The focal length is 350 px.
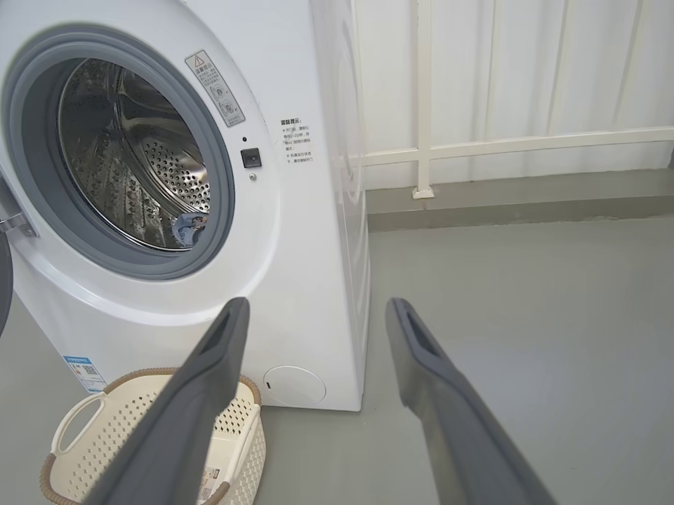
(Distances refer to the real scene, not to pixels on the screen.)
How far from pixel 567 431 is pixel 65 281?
2.802 ft

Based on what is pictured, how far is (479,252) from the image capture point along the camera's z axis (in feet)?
3.413

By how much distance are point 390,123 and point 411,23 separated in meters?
0.283

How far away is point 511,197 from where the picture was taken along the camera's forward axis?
1179mm

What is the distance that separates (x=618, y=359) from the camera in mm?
659

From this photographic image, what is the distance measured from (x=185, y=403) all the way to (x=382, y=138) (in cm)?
120.2

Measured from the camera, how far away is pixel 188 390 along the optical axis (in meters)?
0.064

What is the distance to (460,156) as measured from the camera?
4.198ft

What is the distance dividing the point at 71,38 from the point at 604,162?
152.1cm

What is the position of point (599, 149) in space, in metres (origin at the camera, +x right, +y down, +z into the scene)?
(0.898, -0.351, 1.224)

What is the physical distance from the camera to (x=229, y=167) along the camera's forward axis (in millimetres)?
421

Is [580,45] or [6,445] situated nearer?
[6,445]

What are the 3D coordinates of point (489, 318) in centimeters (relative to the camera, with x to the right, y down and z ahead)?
(34.1, 15.0, 79.7)

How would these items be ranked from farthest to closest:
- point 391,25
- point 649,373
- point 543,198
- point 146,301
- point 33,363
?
point 543,198 → point 391,25 → point 33,363 → point 649,373 → point 146,301

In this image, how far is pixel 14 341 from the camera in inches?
35.35

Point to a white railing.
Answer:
[524,140]

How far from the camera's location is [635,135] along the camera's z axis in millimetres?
1116

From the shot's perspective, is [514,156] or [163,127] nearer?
[163,127]
